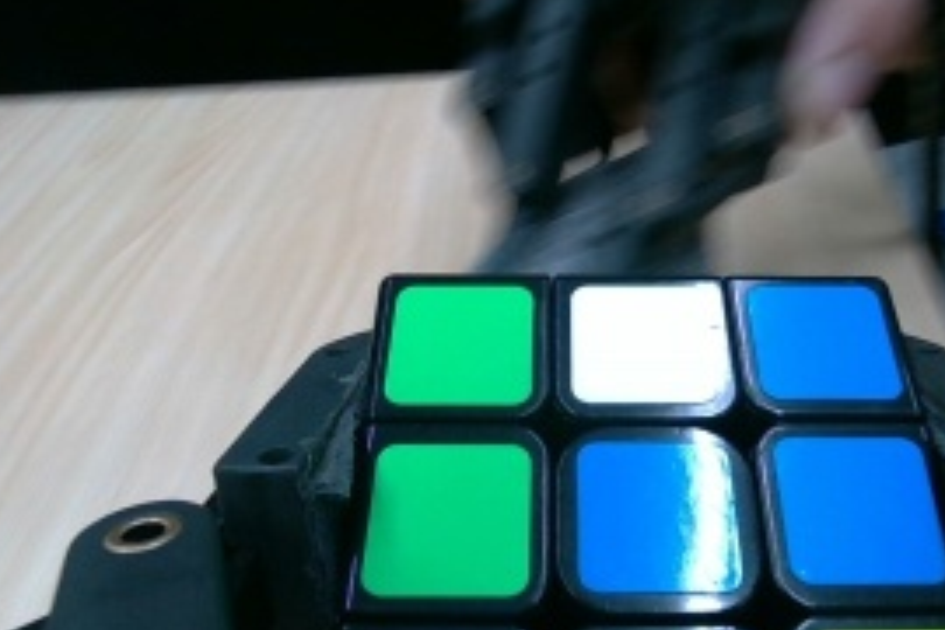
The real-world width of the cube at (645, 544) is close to 18 mm.
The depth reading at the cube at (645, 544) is 73 mm.
